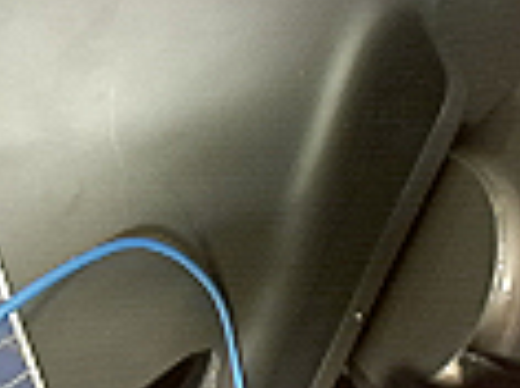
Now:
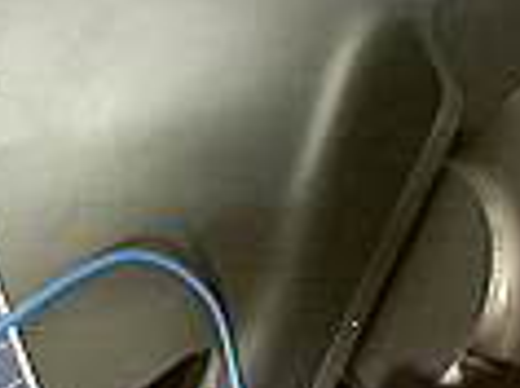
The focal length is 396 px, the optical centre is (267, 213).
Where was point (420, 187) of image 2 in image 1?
[425, 178]
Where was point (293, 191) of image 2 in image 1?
[296, 184]
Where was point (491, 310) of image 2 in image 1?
[495, 301]
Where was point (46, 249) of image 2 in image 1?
[50, 239]
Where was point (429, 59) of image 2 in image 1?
[434, 50]
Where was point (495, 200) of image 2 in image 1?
[500, 191]
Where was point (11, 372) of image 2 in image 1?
[14, 367]
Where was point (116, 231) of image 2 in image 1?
[120, 222]
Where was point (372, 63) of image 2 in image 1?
[376, 55]
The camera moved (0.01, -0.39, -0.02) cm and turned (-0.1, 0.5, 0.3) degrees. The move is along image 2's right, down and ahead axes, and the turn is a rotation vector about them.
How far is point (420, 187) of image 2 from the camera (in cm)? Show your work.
In image 1: (425, 178)
Lens distortion: small
Without the rotation = (425, 178) rotated by (0.1, -0.5, -0.3) degrees = (421, 177)
Shift in y = 177 − 187 = -10 px
Pixels from centre = 177 − 213 = -36 px
Depth = (focal length × move down − pixels from centre × move ahead) / shift = (396 × (-0.39) − (-36) × (-0.02)) / (-10) = (-154.44 − 0.72) / (-10) = -155.16 / (-10) = 15.5 cm
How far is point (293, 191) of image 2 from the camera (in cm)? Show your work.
In image 1: (296, 184)
Lens distortion: small
Without the rotation = (296, 184) rotated by (0.1, -0.5, -0.3) degrees = (292, 183)
Shift in y = 183 − 191 = -8 px, too small to triangulate
Depth ≈ 18.9 cm
